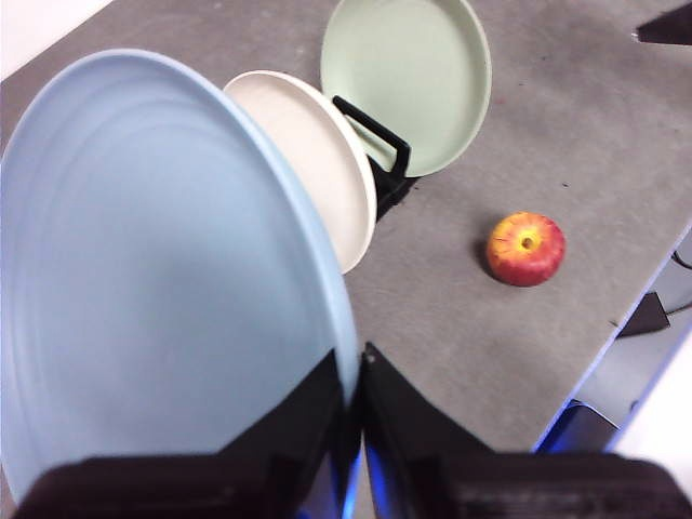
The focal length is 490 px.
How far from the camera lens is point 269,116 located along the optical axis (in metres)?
0.456

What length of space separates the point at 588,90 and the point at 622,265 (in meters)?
0.228

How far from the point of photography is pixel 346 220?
0.452 meters

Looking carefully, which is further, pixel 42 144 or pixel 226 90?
pixel 226 90

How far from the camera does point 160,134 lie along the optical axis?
0.549 feet

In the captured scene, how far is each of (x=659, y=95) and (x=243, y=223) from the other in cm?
62.0

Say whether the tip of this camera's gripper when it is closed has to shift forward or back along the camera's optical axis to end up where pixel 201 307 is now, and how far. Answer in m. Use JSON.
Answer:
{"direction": "forward", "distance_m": 0.034}

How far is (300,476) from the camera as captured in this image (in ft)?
0.237

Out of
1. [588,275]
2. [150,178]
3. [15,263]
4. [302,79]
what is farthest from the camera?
[302,79]

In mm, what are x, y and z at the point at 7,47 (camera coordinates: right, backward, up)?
(-454, -640, 279)

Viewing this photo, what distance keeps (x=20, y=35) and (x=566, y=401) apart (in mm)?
791

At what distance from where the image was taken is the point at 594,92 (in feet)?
1.957

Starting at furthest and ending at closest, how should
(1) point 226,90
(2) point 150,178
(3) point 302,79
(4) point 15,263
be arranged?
(3) point 302,79 > (1) point 226,90 > (4) point 15,263 > (2) point 150,178

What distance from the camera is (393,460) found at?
8.3cm

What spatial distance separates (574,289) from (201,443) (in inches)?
17.23

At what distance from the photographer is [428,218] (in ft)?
1.794

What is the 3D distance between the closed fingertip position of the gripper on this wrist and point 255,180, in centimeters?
6.0

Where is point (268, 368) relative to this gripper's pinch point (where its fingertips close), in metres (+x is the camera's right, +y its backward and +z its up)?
(-0.026, -0.018, -0.006)

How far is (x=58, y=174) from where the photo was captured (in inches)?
7.68

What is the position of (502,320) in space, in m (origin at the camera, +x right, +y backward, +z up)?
(0.150, -0.498, -0.061)

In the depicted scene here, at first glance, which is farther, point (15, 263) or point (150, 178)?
point (15, 263)

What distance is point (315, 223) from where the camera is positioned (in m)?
0.122

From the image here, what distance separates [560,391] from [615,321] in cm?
9.4

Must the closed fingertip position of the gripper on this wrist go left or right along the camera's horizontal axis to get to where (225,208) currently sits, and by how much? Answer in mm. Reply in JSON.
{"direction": "left", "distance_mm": 41}

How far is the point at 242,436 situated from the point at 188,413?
0.332 feet

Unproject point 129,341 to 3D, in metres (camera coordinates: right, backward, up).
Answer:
(-0.086, -0.189, -0.031)

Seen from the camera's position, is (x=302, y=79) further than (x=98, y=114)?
Yes
